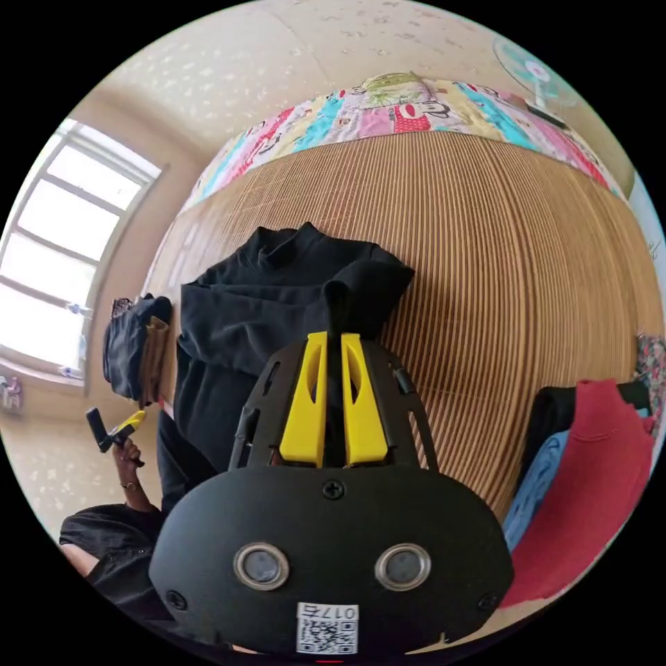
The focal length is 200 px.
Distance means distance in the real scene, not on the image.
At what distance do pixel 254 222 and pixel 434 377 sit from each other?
1.859 feet

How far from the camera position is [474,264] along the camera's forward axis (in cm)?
23.9

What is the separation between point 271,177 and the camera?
20.17 inches

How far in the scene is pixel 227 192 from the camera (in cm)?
62.8

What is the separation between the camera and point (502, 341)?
20.8 centimetres

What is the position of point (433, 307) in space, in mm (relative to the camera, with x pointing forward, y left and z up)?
(255, -148, 45)

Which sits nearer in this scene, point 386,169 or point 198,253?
point 386,169

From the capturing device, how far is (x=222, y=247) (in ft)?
1.680

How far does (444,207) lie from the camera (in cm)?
27.0

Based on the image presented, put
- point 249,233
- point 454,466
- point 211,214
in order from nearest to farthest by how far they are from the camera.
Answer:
point 454,466, point 249,233, point 211,214

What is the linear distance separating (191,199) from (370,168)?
128.1cm

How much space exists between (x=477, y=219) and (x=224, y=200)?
87.1cm

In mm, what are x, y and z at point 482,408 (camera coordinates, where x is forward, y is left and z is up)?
(205, -204, -93)

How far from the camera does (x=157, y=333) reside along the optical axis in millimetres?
528

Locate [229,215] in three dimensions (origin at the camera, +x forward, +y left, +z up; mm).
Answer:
(551, 351, 432)

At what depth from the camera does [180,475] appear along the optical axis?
1.491ft

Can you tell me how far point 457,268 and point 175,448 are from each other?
0.925 m

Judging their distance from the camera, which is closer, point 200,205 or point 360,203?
point 360,203

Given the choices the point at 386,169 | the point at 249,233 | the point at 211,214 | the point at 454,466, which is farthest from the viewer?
the point at 211,214

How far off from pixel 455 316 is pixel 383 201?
26.2 cm

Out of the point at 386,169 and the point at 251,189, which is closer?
the point at 386,169

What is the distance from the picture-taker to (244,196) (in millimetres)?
544

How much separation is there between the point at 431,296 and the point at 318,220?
11.28 inches
